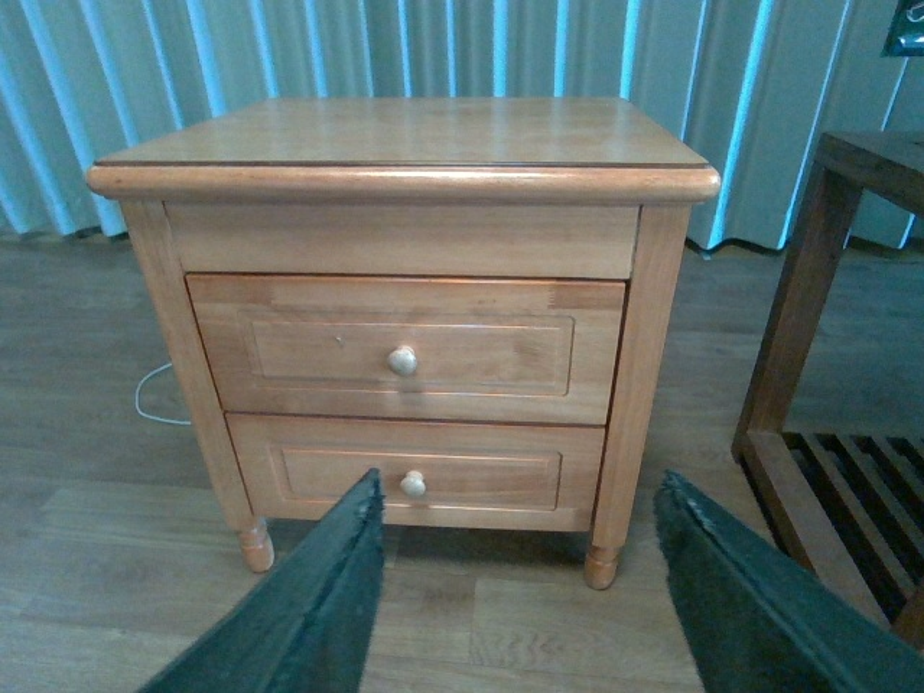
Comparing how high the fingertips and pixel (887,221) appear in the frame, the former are lower.
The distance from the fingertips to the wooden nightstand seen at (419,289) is 37.8cm.
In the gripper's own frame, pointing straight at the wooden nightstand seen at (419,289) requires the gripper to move down.
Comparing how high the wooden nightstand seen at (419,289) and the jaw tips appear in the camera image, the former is higher.
